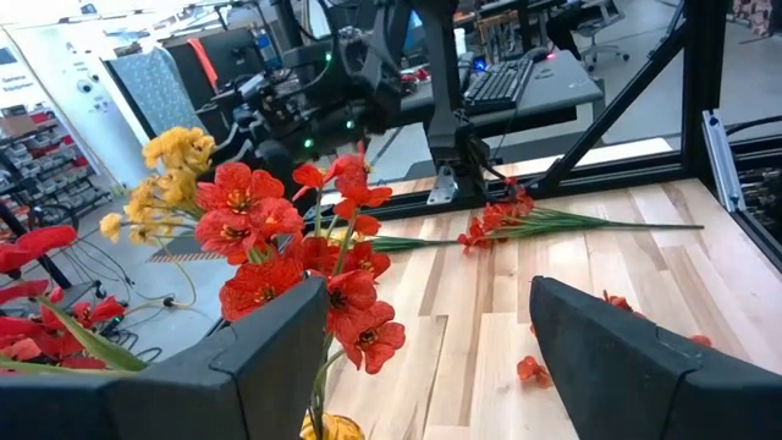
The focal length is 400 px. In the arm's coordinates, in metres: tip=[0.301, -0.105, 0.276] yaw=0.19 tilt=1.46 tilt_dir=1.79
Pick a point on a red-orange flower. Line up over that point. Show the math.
Red-orange flower: at (375, 341)
Spot straight below the gripper: below the image
Error right in the image ~ -0.032 m
Error up in the image ~ 0.042 m
Image right, in the arm's axes = (cos(yaw), sin(yaw)) = (cos(0.19), sin(0.19)) = (0.982, 0.189)
Image up, in the arm's axes = (-sin(yaw), cos(yaw)) = (-0.189, 0.982)
Move = error right * image right + error up * image up = -0.032 * (0.982, 0.189) + 0.042 * (-0.189, 0.982) = (-0.039, 0.035) m
Goal = tip + move = (0.301, -0.105) + (-0.039, 0.035) = (0.262, -0.070) m
Length of the move = sqrt((-0.039)**2 + 0.035**2) = 0.052 m
Lined up already (within 0.02 m)? 0.052 >= 0.02, so no
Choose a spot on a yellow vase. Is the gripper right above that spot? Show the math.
Yellow vase: at (337, 422)
Spot straight below the gripper: below the image
Error right in the image ~ -0.114 m
Error up in the image ~ 0.135 m
Image right, in the arm's axes = (cos(yaw), sin(yaw)) = (cos(0.19), sin(0.19)) = (0.982, 0.189)
Image up, in the arm's axes = (-sin(yaw), cos(yaw)) = (-0.189, 0.982)
Move = error right * image right + error up * image up = -0.114 * (0.982, 0.189) + 0.135 * (-0.189, 0.982) = (-0.137, 0.111) m
Goal = tip + move = (0.301, -0.105) + (-0.137, 0.111) = (0.164, 0.006) m
Length of the move = sqrt((-0.137)**2 + 0.111**2) = 0.176 m
Lined up (within 0.02 m)? 0.176 >= 0.02, so no
